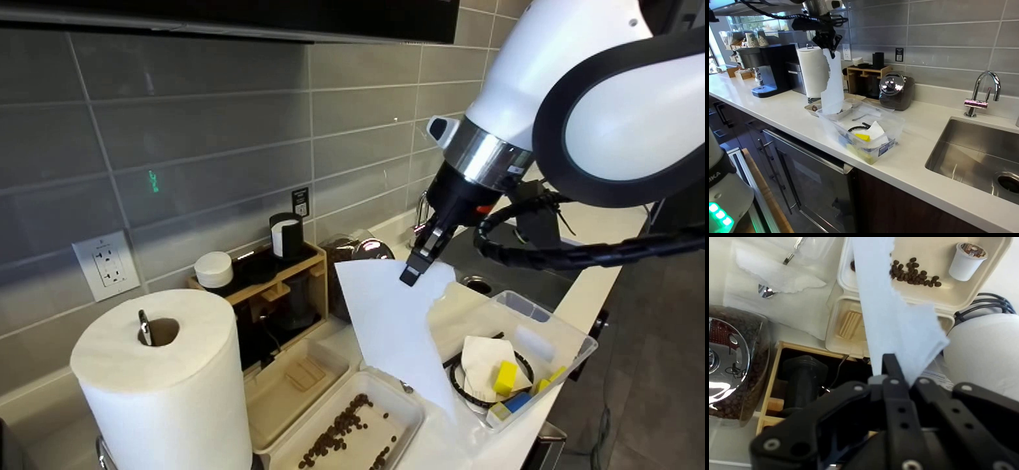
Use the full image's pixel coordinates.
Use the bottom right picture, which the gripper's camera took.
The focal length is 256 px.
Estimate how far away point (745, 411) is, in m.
0.441
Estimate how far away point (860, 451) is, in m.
0.086
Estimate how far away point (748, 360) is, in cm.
39.1
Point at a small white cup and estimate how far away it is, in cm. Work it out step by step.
Pixel: (964, 263)
Endpoints: (953, 258), (979, 266)
Size in pixels = sqrt((979 - 953)^2 + (266 - 258)^2) = 27 px
Physical size ≈ 4.1 cm
Distance = focal length * physical size / size in pixels = 256 * 4.1 / 27 = 38.9 cm
